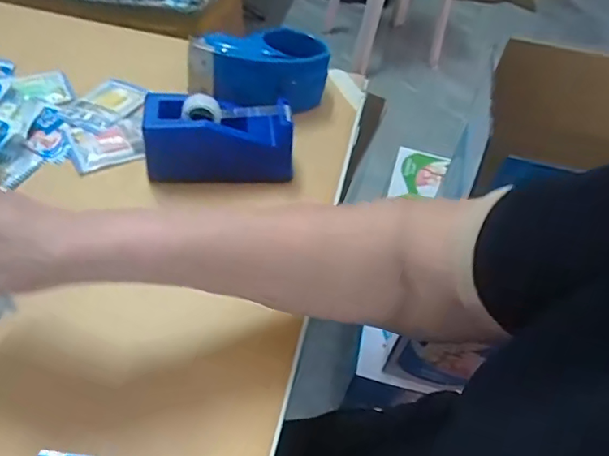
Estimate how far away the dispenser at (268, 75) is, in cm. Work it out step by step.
Edge pixels: (188, 58), (327, 74)
Actual span ~ 16.2 cm
Apparent span = sqrt((327 - 188)**2 + (74 - 58)**2) = 140 px
Focal length ~ 520 px
Distance from the camera = focal length * actual span / apparent span = 520 * 16.2 / 140 = 60.2 cm
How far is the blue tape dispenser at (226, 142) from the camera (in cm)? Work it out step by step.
Edge pixels: (143, 137), (293, 137)
Actual span ~ 15.2 cm
Apparent span = 293 - 143 = 150 px
Distance from the camera = focal length * actual span / apparent span = 520 * 15.2 / 150 = 52.7 cm
